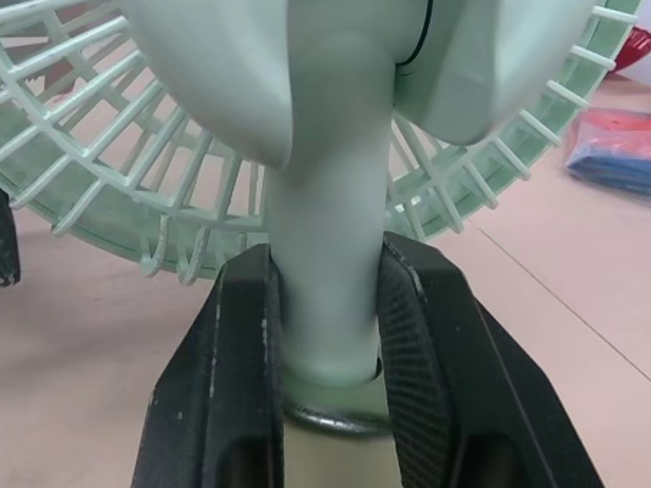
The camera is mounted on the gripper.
For this photo, is point 13,20 or point 643,114 closer to the camera? Tell me briefly. Point 13,20.
Give me the depth of point 614,116. Tell me briefly. Maybe 45.6 cm.
Out of point 551,88 and point 486,102, which is closer in? Tell me briefly. Looks like point 486,102.
What's the distance from my viewpoint to point 296,366? Tell me briefly. Roughly 9.4 cm.
How far from the camera would you say point 253,340 is? Answer in a sentence. It's roughly 6.7 cm from the lens.
How far do you reckon point 253,340 is from point 486,102? Tell me briefly. Approximately 3.8 cm.
Roughly how far is point 13,20 from point 551,88 in the actual scene? Answer in a sentence. I get 9.8 cm.
